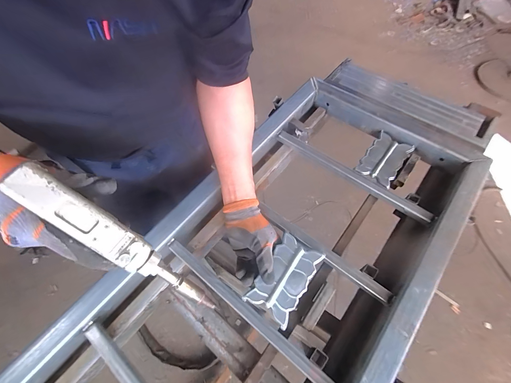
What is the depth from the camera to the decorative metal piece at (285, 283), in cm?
42.5
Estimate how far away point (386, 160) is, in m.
0.548
